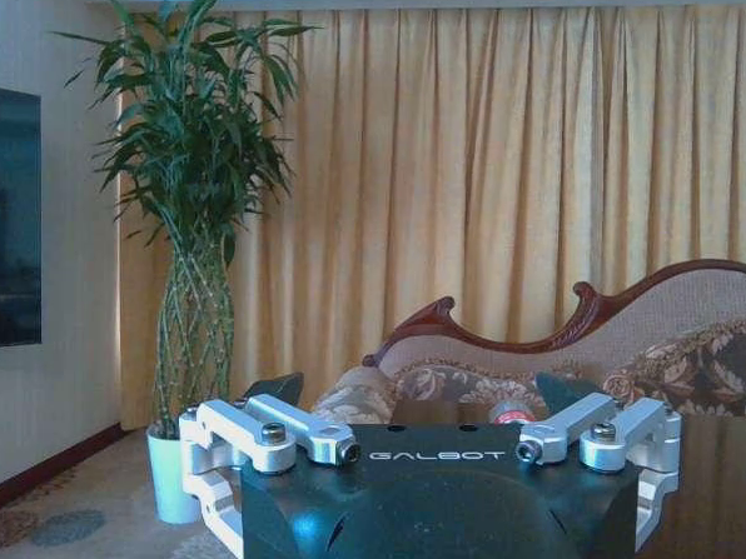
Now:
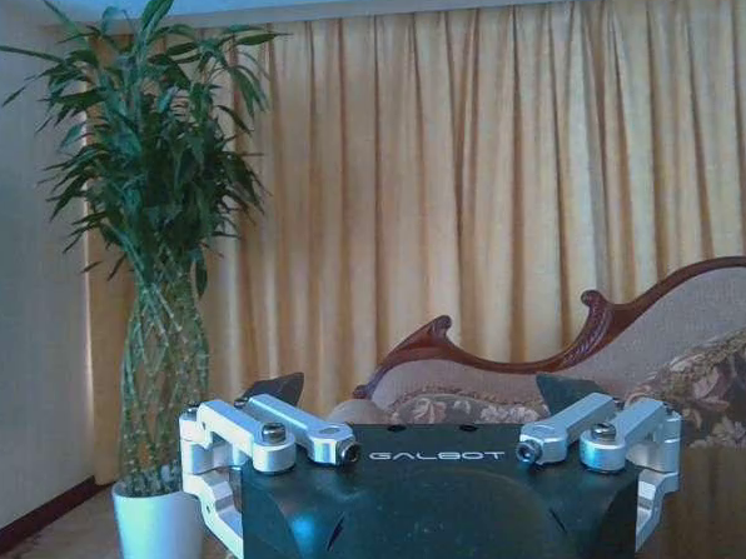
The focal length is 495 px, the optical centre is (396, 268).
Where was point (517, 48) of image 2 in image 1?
[532, 49]
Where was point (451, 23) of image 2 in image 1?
[471, 21]
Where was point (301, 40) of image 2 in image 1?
[328, 29]
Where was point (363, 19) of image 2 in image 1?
[389, 12]
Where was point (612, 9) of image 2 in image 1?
[625, 17]
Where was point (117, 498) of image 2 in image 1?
[150, 439]
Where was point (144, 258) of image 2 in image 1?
[181, 229]
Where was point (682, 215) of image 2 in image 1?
[675, 217]
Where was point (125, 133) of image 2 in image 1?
[170, 115]
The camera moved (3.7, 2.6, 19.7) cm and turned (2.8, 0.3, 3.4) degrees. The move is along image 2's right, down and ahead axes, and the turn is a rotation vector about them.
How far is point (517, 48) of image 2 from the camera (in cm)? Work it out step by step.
In image 1: (532, 49)
Lens distortion: small
Corrected for the turn = (532, 49) rotated by (-2.8, -0.3, -3.4) degrees = (514, 70)
Shift in y = 70 - 48 = 22 px
Pixels from centre = 70 - 268 = -198 px
Depth = (focal length × move down - pixels from centre × move ahead) / shift = (495 × 2.6 - (-198) × 19.7) / 22 = (1287 - (-3900.6)) / 22 = 5187.6 / 22 = 235.8 cm
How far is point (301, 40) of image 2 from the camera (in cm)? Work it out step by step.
In image 1: (328, 29)
Lens distortion: small
Corrected for the turn = (328, 29) rotated by (-2.8, -0.3, -3.4) degrees = (314, 62)
Shift in y = 62 - 40 = 22 px
Pixels from centre = 62 - 268 = -206 px
Depth = (focal length × move down - pixels from centre × move ahead) / shift = (495 × 2.6 - (-206) × 19.7) / 22 = (1287 - (-4058.2)) / 22 = 5345.2 / 22 = 243.0 cm
